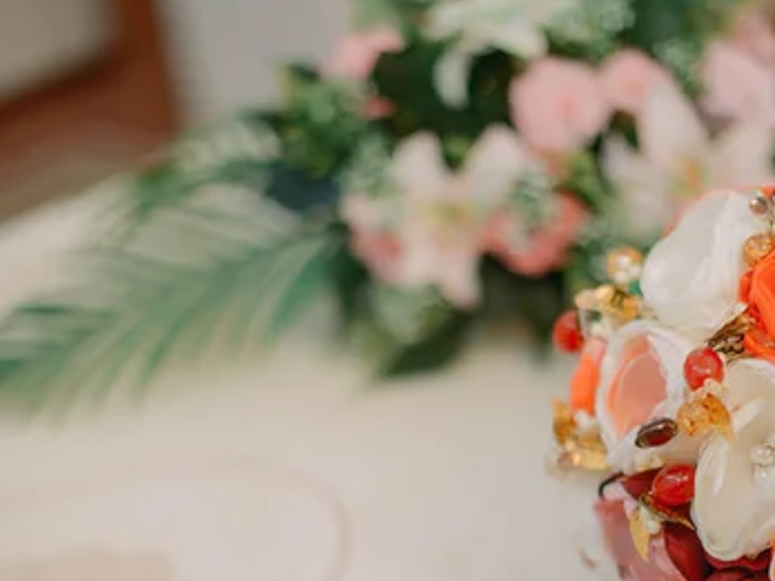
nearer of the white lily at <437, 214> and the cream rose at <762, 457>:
the cream rose
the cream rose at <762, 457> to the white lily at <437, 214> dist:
399 millimeters
